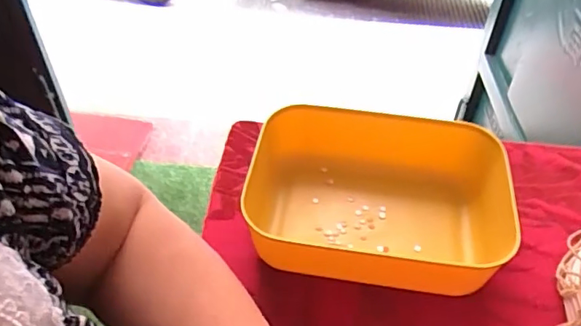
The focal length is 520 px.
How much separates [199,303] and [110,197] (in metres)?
0.090

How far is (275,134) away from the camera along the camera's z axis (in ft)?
1.454

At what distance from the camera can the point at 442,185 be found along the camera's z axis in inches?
17.51

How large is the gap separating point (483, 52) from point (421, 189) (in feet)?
3.068

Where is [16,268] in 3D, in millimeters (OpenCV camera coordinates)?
(-115, 45, 219)

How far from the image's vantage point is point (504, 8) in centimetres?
120.1

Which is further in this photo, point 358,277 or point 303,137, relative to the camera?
point 303,137

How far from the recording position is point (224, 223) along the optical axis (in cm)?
42.1

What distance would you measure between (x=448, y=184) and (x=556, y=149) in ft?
0.449

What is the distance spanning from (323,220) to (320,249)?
0.089 metres

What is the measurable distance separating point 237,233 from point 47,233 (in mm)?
180

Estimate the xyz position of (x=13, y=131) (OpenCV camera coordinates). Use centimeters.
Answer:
(-12.9, -1.5, 24.1)

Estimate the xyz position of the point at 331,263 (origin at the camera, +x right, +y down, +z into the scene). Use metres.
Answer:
(0.028, 0.070, 0.359)

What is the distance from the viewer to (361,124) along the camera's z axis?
43.8 cm

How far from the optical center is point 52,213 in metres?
0.253

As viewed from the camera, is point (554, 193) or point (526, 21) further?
point (526, 21)

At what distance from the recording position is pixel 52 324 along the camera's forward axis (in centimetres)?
22.1

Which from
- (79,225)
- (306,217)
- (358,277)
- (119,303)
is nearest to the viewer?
(79,225)

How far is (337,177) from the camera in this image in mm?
459

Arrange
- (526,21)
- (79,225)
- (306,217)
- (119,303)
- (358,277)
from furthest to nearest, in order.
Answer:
1. (526,21)
2. (306,217)
3. (358,277)
4. (119,303)
5. (79,225)

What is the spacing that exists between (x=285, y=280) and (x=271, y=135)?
122 mm

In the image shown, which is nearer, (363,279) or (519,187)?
(363,279)

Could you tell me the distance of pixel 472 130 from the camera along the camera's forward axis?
42.1 cm
